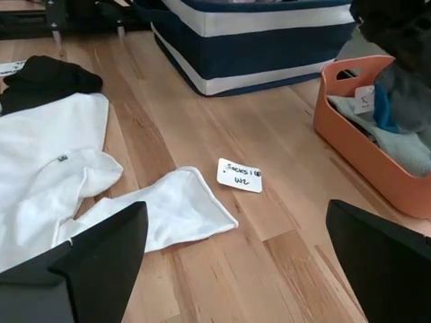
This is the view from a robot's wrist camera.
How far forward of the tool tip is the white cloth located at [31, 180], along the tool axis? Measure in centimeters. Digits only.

15.6

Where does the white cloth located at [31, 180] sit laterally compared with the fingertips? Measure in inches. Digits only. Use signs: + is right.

-7.4

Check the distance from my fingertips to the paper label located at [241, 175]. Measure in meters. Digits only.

0.210

